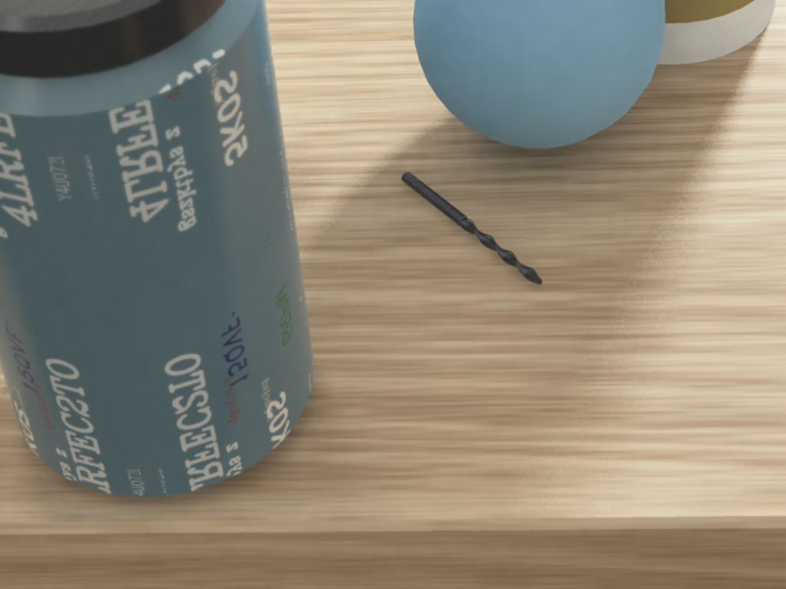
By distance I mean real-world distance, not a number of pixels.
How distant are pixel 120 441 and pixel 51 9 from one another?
0.386 ft

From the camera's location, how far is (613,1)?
49.5 cm

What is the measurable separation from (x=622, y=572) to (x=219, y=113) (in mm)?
155

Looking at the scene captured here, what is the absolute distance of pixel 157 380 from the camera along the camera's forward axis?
0.429 metres

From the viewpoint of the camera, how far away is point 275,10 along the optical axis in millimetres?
587

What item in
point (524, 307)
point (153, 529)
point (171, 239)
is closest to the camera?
point (171, 239)

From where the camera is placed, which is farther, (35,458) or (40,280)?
(35,458)

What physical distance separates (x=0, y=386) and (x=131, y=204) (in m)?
0.118

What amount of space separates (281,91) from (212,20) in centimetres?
18.0

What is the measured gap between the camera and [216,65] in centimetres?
38.1

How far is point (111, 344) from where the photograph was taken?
16.49 inches

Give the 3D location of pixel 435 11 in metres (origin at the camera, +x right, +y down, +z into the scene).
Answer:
(0.011, -0.072, 0.506)

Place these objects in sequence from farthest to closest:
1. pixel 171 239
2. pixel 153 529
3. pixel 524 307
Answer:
pixel 524 307 → pixel 153 529 → pixel 171 239

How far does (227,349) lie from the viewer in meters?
0.431

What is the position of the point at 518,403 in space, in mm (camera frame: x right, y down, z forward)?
(30, 26, 478)

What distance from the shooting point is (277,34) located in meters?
0.580

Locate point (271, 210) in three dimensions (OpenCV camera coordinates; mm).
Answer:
(-26, -18, 422)

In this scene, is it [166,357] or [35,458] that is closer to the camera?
[166,357]

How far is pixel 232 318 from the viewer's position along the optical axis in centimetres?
42.7

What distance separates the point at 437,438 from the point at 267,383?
48mm

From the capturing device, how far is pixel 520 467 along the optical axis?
464 mm

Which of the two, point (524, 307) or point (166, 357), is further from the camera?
point (524, 307)

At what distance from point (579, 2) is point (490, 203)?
63 mm
